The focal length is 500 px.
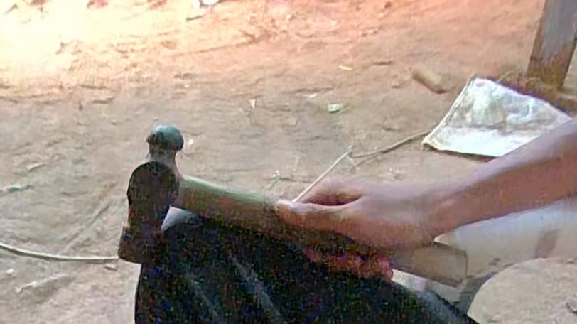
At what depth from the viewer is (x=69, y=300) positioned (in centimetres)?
112.4

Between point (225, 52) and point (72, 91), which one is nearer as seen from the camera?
point (72, 91)

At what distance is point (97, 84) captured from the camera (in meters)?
2.219

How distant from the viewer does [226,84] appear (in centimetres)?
220.2

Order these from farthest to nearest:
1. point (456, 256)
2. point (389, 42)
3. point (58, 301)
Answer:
point (389, 42) → point (58, 301) → point (456, 256)

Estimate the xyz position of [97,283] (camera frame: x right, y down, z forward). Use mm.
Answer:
(-440, 279, 1164)

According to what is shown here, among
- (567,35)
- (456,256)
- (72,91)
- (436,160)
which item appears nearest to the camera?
(456,256)

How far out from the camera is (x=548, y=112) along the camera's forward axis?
1.762 metres

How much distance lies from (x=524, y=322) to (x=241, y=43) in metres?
1.985

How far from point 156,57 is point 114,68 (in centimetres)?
21.9

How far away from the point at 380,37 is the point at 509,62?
60.0 centimetres

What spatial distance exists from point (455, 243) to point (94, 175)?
136.2cm

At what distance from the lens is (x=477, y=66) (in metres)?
2.253

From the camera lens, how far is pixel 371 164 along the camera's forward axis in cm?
159.4

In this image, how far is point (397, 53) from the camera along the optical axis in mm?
2184

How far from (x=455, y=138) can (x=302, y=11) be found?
1.325 m

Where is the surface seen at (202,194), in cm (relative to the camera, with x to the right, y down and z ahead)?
(-6.3, 2.4, 37.0)

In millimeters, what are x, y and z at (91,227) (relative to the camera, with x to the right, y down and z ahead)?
(-528, 174, 1350)

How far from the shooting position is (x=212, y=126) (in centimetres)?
183.2

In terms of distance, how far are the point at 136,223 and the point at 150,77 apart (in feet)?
6.601

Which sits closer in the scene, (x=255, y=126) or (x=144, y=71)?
(x=255, y=126)

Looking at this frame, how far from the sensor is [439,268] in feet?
1.327
